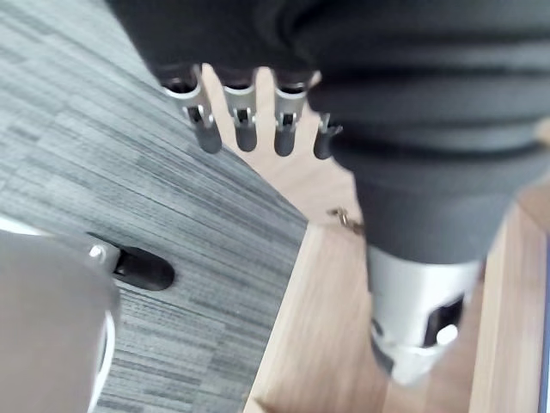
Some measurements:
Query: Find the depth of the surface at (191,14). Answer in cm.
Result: 5.1 cm.
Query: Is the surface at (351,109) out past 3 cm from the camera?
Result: yes
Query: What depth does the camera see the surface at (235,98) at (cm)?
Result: Roughly 13.1 cm.
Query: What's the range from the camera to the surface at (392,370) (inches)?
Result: 3.3 in or so.
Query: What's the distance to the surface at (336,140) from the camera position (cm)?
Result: Roughly 5.5 cm.
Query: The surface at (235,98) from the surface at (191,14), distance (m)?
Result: 0.082 m or so.
